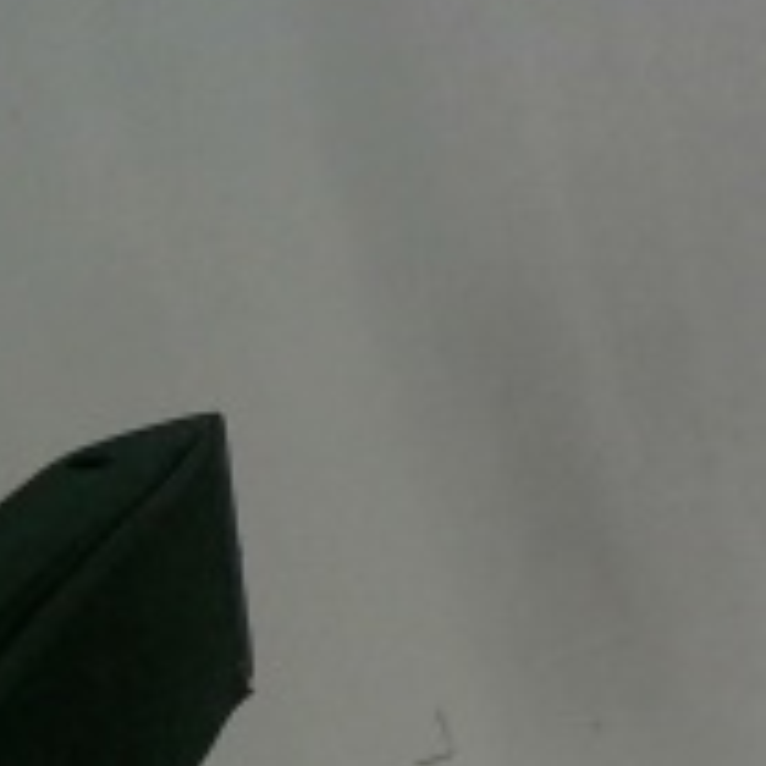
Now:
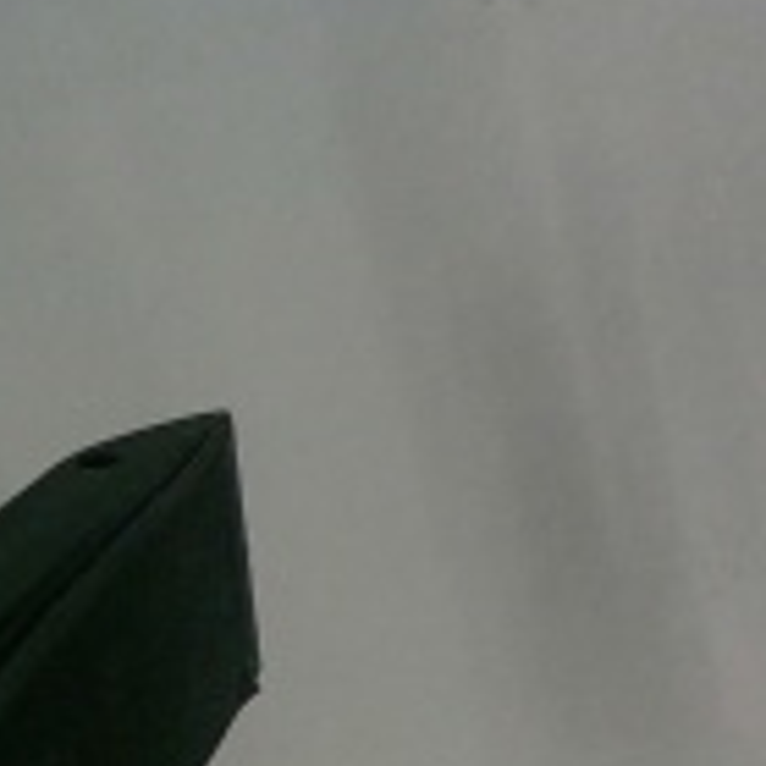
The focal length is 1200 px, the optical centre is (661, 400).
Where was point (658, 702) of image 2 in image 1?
[655, 576]
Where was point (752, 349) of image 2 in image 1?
[744, 195]
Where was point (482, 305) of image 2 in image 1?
[454, 155]
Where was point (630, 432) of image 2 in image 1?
[617, 288]
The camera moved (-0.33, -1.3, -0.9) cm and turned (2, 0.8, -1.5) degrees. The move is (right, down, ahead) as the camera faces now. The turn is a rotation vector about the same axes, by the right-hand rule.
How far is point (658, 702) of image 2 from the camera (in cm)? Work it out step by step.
Same point in image 1: (655, 576)
Lens distortion: small
Without the rotation = (655, 576) rotated by (-2, -0.8, 1.5) degrees = (633, 619)
Parallax in y = 619 - 702 = -83 px
Pixels from centre = 619 - 400 = 219 px
Depth = (focal length · move down - pixels from centre · move ahead) / parallax = (1200 · (-1.3) - 219 · (-0.9)) / (-83) = (-1560 - (-197.1)) / (-83) = -1362.9 / (-83) = 16.4 cm
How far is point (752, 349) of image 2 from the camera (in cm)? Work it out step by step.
Same point in image 1: (744, 195)
Lens distortion: small
Without the rotation = (744, 195) rotated by (-2, -0.8, 1.5) degrees = (732, 240)
Parallax in y = 240 - 349 = -109 px
Pixels from centre = 240 - 400 = -160 px
Depth = (focal length · move down - pixels from centre · move ahead) / parallax = (1200 · (-1.3) - (-160) · (-0.9)) / (-109) = (-1560 - 144) / (-109) = -1704 / (-109) = 15.6 cm
